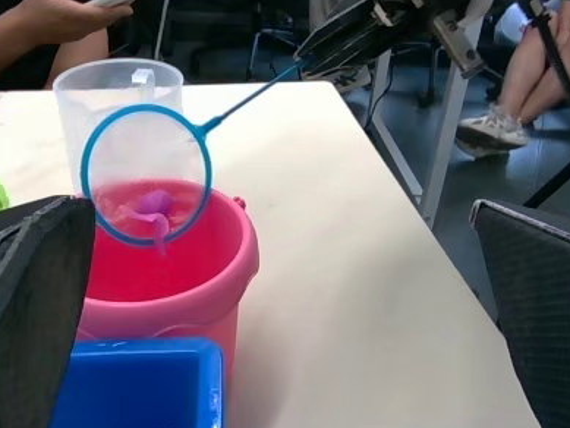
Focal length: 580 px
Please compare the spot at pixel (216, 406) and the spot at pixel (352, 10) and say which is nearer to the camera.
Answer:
the spot at pixel (216, 406)
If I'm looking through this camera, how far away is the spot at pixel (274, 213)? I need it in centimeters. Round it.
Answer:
approx. 48 centimeters
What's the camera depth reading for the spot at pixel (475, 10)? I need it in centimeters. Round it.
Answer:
approx. 34 centimeters
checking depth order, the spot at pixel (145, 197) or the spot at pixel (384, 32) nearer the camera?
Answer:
the spot at pixel (145, 197)
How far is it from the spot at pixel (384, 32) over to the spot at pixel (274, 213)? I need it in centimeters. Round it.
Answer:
approx. 18 centimeters
